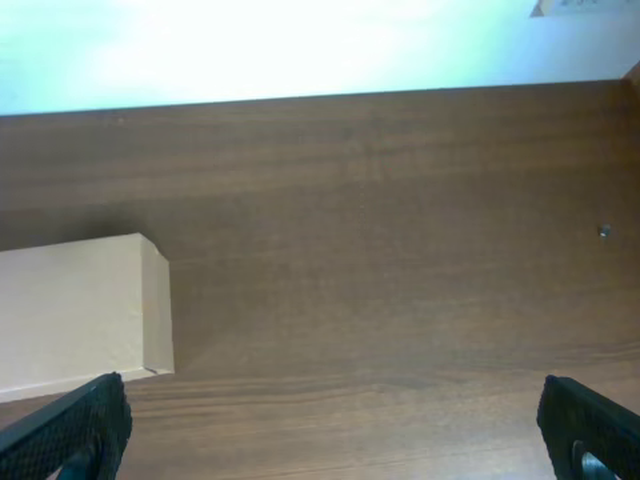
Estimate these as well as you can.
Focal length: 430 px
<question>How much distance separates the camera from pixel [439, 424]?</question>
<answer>0.478 m.</answer>
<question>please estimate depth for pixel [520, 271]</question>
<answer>0.547 m.</answer>
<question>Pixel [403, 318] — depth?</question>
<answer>0.522 m.</answer>
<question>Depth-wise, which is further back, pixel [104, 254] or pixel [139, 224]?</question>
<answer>Pixel [139, 224].</answer>
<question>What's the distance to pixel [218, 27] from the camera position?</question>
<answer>0.510 m.</answer>
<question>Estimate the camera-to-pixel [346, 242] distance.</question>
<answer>0.558 m.</answer>
